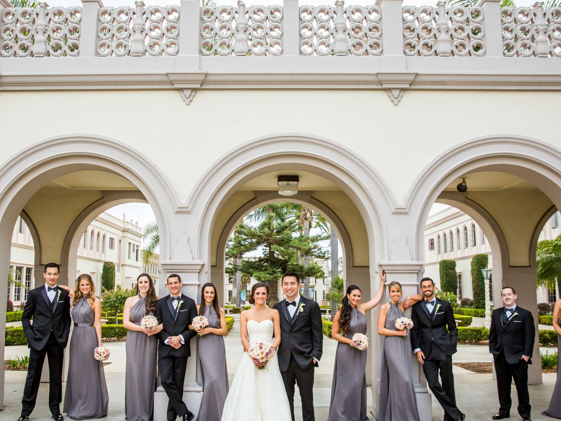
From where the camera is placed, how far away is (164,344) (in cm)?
637

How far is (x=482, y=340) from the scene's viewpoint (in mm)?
17931

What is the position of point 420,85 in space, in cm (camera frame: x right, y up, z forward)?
(195, 173, 734)

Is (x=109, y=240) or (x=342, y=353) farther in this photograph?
(x=109, y=240)

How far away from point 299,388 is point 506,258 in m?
6.15

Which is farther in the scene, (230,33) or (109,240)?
(109,240)

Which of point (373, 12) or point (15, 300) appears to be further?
point (15, 300)

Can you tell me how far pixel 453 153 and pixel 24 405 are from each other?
6435mm

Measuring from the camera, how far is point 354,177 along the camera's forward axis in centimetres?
705

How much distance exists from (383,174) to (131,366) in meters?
4.11

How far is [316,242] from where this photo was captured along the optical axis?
2670 cm

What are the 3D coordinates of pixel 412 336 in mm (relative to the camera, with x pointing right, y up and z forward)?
(1650, -1572, 6560)

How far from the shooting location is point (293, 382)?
565cm

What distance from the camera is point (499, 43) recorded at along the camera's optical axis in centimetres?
746

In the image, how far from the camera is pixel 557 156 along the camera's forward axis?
7.12m

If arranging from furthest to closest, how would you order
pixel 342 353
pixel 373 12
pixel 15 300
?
pixel 15 300
pixel 373 12
pixel 342 353

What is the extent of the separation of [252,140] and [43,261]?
18.6 ft

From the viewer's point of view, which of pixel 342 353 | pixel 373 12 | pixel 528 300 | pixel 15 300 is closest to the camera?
pixel 342 353

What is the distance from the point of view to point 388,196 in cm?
698

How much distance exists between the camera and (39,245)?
1022 cm

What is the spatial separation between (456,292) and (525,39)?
116 feet

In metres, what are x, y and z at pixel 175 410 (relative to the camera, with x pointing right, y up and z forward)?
(-1.27, -2.42, 6.26)

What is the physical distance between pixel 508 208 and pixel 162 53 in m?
7.05
